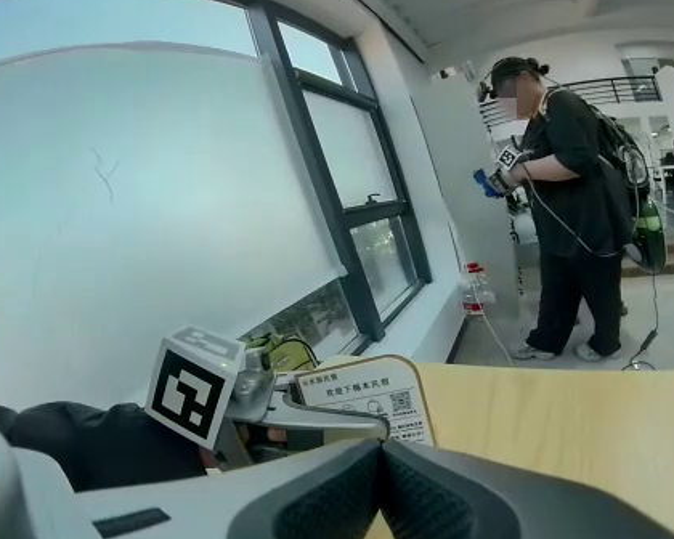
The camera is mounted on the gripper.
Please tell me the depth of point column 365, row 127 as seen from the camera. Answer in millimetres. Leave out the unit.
1687
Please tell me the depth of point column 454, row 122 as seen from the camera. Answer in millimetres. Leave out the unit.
1511
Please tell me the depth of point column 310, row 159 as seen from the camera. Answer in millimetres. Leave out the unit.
1176
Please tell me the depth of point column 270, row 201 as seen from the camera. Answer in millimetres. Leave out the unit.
1053
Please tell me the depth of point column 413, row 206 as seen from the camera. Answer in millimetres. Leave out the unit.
1823
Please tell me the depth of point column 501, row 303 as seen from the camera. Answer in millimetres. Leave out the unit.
1559
